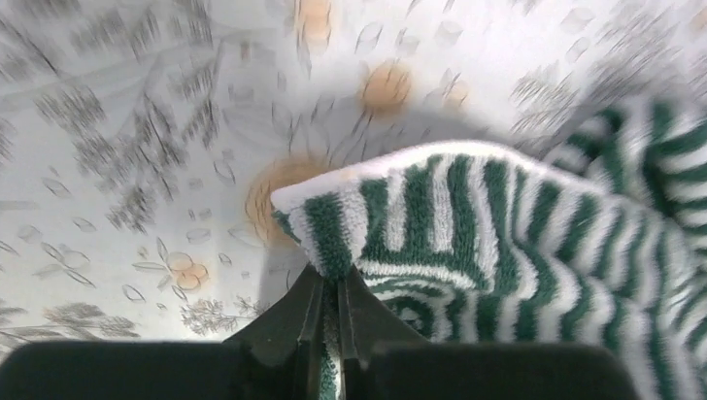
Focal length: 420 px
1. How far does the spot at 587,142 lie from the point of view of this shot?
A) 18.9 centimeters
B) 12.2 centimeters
A)
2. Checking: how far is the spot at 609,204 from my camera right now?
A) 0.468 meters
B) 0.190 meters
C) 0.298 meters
B)
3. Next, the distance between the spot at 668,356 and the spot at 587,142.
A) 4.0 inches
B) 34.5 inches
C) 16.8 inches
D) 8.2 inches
A)
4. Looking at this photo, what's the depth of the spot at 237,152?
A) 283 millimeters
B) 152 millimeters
B)
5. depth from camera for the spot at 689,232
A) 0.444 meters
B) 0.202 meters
B)
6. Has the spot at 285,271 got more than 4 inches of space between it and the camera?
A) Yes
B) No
A)
